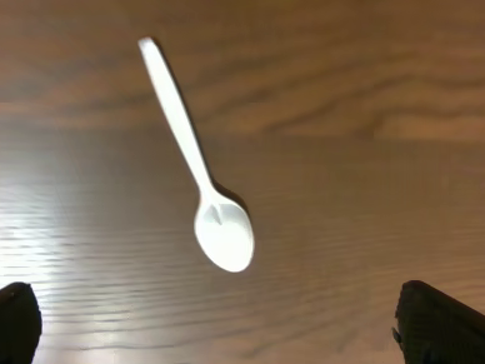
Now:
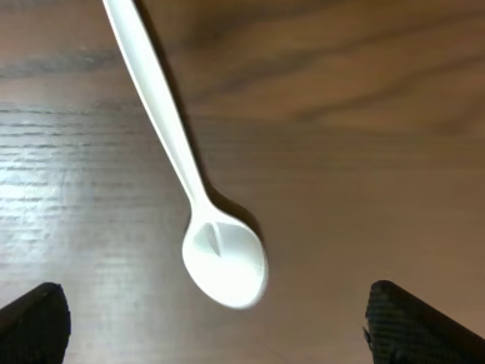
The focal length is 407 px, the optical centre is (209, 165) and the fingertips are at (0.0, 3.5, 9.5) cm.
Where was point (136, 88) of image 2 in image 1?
[166, 117]
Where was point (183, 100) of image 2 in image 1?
[194, 122]
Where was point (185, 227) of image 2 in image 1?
[196, 207]
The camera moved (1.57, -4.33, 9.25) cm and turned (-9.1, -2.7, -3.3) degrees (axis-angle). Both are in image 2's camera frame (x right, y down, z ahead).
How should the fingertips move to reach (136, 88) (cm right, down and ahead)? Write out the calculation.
Match in image 1: (166, 117)
Lens distortion: small
Corrected for the turn = (166, 117) rotated by (9.1, 2.7, 3.3) degrees = (189, 48)
Parallax in x = 189 - 136 = 53 px
Pixels from centre = 189 - 209 = -20 px
Depth = (focal length × move right - pixels from centre × move ahead) / parallax = (407 × 1.57 - (-20) × 9.25) / 53 = (638.99 - (-185)) / 53 = 823.99 / 53 = 15.5 cm
Right of the camera = (x - centre x) × depth / focal length = (136 - 209) × 15.5 / 407 = -2.8 cm
Down from the camera = (y - centre y) × depth / focal length = (88 - 165) × 15.5 / 407 = -2.9 cm
From the fingertips = (right, down, depth) - fingertips = (-2.8, -2.9, 15.5) - (0.0, 3.5, 9.5) = (-2.8, -6.4, 6.0) cm
Would the fingertips close on that exact spot? no
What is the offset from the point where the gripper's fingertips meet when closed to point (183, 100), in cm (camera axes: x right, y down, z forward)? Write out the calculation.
Match in image 1: (194, 122)
Lens distortion: small
Corrected for the turn = (194, 122) rotated by (9.1, 2.7, 3.3) degrees = (218, 55)
Parallax in y = 55 - 100 = -45 px
Pixels from centre = 55 - 165 = -110 px
Depth = (focal length × move down - pixels from centre × move ahead) / parallax = (407 × (-4.33) - (-110) × 9.25) / (-45) = (-1762.31 - (-1017.5)) / (-45) = -744.81 / (-45) = 16.6 cm
Right of the camera = (x - centre x) × depth / focal length = (183 - 209) × 16.6 / 407 = -1.1 cm
Down from the camera = (y - centre y) × depth / focal length = (100 - 165) × 16.6 / 407 = -2.7 cm
From the fingertips = (right, down, depth) - fingertips = (-1.1, -2.7, 16.6) - (0.0, 3.5, 9.5) = (-1.1, -6.2, 7.1) cm
Would the fingertips close on that exact spot? no
